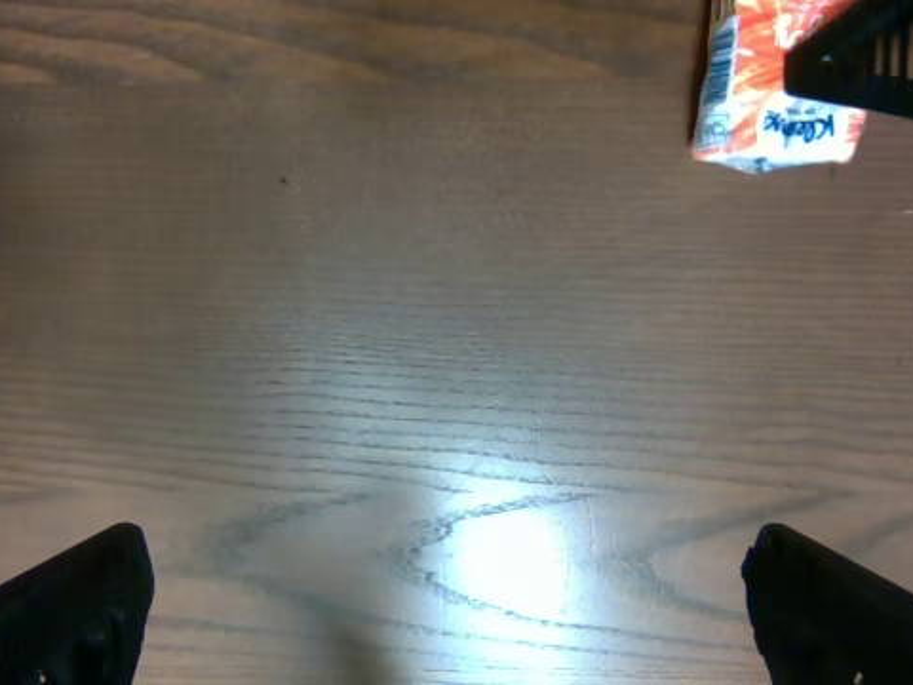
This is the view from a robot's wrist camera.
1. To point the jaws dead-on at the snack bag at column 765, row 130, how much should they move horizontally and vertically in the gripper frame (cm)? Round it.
Right by 12 cm / up by 4 cm.
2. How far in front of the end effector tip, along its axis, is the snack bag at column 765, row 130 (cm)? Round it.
Approx. 17 cm.
